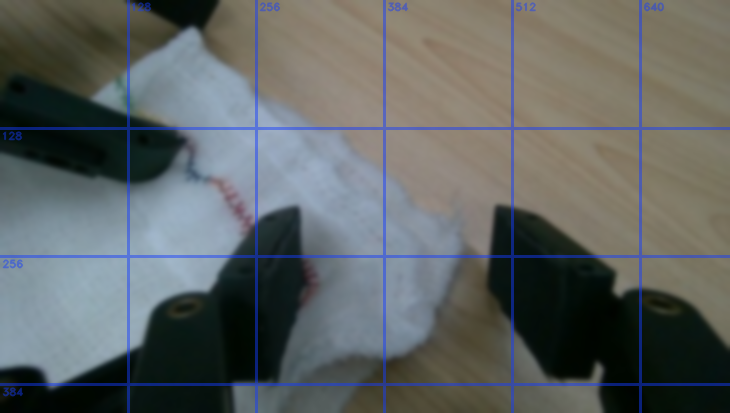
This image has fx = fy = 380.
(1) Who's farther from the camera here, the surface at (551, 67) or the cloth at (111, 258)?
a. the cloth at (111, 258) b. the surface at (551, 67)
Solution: b
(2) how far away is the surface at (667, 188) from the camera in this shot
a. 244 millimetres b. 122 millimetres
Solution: b
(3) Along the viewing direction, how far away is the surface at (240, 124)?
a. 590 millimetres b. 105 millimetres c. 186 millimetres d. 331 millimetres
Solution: b
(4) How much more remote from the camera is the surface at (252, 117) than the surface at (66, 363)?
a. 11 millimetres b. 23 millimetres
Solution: b
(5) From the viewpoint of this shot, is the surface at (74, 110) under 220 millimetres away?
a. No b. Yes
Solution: b
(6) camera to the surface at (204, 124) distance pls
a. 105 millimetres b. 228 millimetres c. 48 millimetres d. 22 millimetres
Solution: a
